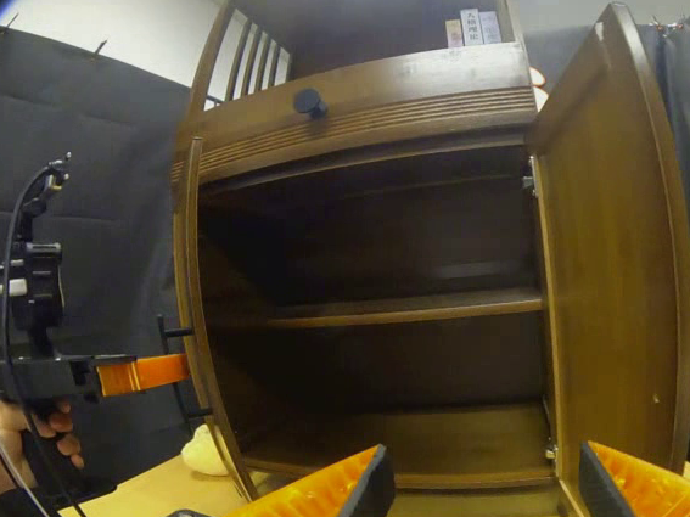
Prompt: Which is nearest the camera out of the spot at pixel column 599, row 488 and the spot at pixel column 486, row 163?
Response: the spot at pixel column 599, row 488

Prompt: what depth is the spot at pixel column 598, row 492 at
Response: 8.7 cm

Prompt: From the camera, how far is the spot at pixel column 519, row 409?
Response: 66.2 cm

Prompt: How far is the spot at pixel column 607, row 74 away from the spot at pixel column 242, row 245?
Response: 68.4 cm

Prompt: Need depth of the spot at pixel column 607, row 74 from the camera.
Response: 16.3 cm

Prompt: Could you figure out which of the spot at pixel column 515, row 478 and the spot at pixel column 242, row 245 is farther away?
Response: the spot at pixel column 242, row 245

